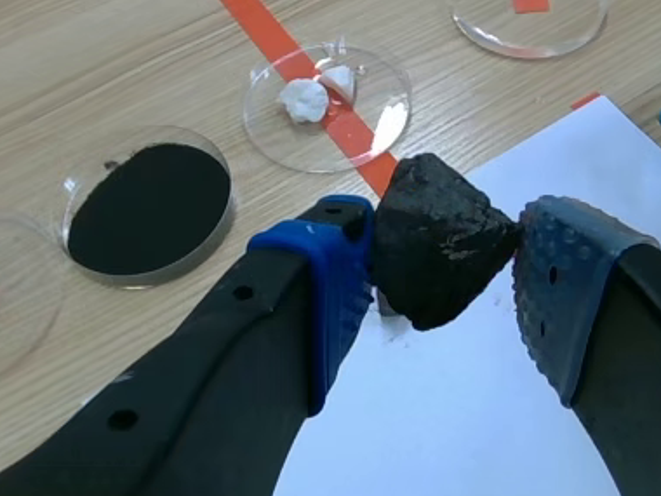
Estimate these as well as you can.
[INFO] the surface at [13, 122] / the surface at [173, 126] distance: 3.6 inches.
[INFO] depth to the surface at [244, 439]: 3.8 inches.
[INFO] distance camera to the surface at [13, 122]: 15.2 inches.
